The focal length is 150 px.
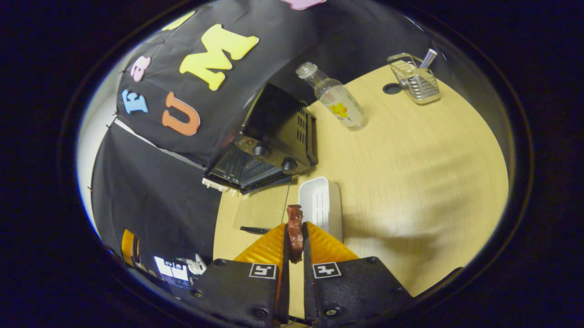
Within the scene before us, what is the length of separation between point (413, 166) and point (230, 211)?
0.775 m

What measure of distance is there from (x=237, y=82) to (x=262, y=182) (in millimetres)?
528

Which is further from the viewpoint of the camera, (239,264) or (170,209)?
(170,209)

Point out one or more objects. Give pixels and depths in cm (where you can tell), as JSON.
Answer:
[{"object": "white tray", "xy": [320, 205], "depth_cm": 28.7}, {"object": "wire basket", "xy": [415, 82]}, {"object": "oven", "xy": [268, 148], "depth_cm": 25.5}]

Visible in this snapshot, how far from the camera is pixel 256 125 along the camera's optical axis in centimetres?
24.2

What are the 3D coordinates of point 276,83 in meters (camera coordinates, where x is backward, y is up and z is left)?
(-0.536, 0.423, 0.065)

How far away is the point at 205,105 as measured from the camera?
0.630 m

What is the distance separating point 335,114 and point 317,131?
0.167m

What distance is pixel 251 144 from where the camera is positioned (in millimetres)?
245

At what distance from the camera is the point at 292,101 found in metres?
0.374

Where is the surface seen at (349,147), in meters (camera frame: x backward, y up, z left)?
(-0.328, 0.057, -0.138)

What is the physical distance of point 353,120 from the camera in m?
0.288

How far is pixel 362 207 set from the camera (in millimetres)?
242

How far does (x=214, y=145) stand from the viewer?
0.925 meters

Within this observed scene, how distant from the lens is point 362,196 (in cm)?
25.4

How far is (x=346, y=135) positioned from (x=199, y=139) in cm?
96.6

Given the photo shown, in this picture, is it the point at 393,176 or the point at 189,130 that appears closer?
the point at 393,176

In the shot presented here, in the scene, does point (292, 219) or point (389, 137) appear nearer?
point (292, 219)
